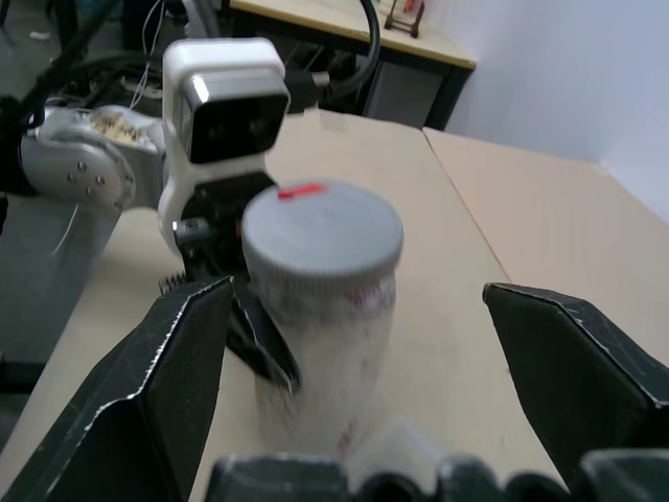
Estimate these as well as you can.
(1) What's farther from the viewpoint: the spot at (277, 382) or the spot at (440, 140)?
1) the spot at (440, 140) 2) the spot at (277, 382)
Solution: 1
(2) Given the spot at (564, 437) and the lid at (321, 235), return the one closer to the camera.
1) the spot at (564, 437) 2) the lid at (321, 235)
Solution: 1
(3) The spot at (560, 406) — depth?
1) 7.4 cm 2) 11.7 cm
Solution: 1
(4) Please compute the straight-line distance between the lid at (321, 235) and the spot at (277, 382).
1) 6.1 cm 2) 2.8 cm
Solution: 1
(5) Please estimate how far the spot at (560, 406) lies from the spot at (381, 295).
1) 7.5 cm 2) 2.1 cm 3) 14.3 cm 4) 3.9 cm
Solution: 1
(6) in the picture how much farther away the spot at (302, 106) is than the spot at (210, 349)
1) 20.6 cm 2) 4.0 cm 3) 7.0 cm 4) 12.0 cm
Solution: 4
(7) Camera-to-spot at (381, 295) range?
1) 14.4 cm 2) 9.1 cm
Solution: 1
